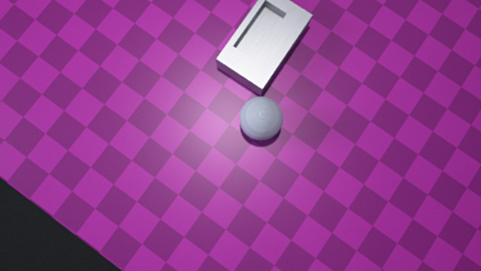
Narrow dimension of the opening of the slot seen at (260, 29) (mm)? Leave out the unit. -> 23
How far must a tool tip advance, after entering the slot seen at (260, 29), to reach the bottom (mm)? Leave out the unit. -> 11
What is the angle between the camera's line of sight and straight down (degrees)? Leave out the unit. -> 8
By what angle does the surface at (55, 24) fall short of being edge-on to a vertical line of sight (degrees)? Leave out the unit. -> 90
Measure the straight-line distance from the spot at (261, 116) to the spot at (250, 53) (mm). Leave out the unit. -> 68
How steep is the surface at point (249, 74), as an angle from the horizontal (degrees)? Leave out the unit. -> 1
